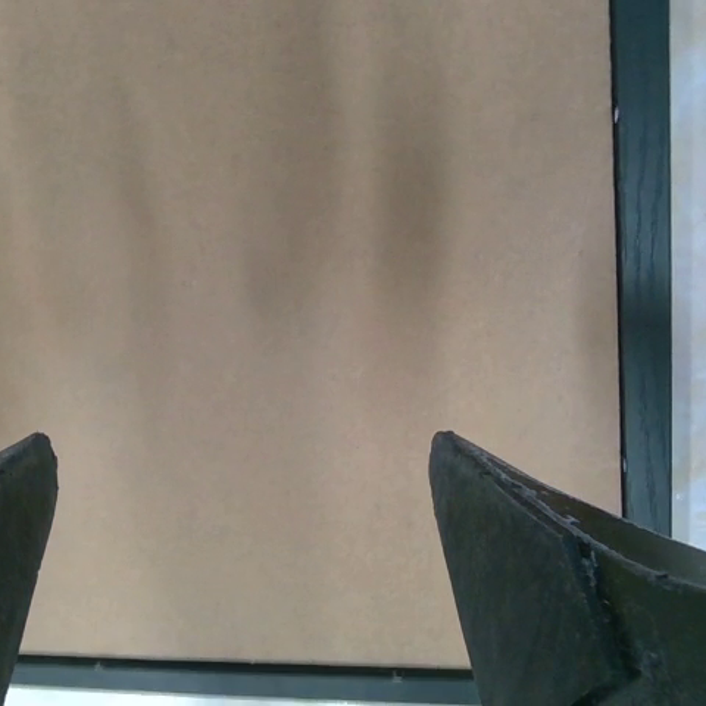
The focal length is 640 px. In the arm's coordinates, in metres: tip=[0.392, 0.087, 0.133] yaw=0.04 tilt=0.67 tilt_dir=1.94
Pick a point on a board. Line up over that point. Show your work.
Board: pixel (224, 265)
Going straight down, the gripper lands at: (316, 342)
Offset right in the image: about -0.038 m
Offset up in the image: about 0.030 m
Image right, in the arm's axes = (cos(yaw), sin(yaw)) = (cos(0.04), sin(0.04)) = (0.999, 0.040)
Image up, in the arm's axes = (-sin(yaw), cos(yaw)) = (-0.040, 0.999)
Move = offset right * image right + offset up * image up = -0.038 * (0.999, 0.040) + 0.030 * (-0.040, 0.999) = (-0.039, 0.028) m
Goal = tip + move = (0.392, 0.087) + (-0.039, 0.028) = (0.353, 0.115) m
Distance to move = sqrt((-0.039)^2 + 0.028^2) = 0.048 m
Lined up before the move (within 0.02 m)? 0.048 >= 0.02, so no
